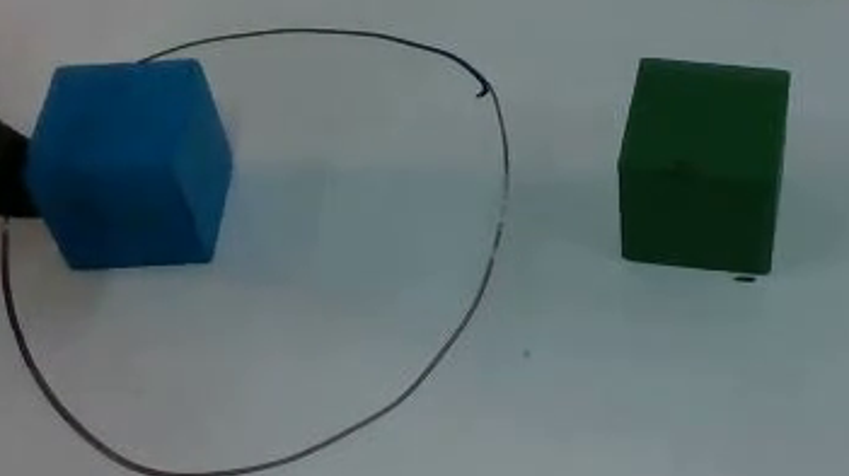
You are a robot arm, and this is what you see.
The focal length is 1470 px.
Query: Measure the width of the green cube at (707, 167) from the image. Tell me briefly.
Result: The green cube at (707, 167) is roughly 50mm across.
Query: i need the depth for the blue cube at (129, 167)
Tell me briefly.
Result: Looking through the camera, the blue cube at (129, 167) is about 466mm away.
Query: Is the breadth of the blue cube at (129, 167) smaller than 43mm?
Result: nope
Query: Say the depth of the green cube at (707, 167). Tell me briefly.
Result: The green cube at (707, 167) is at a depth of 450mm.
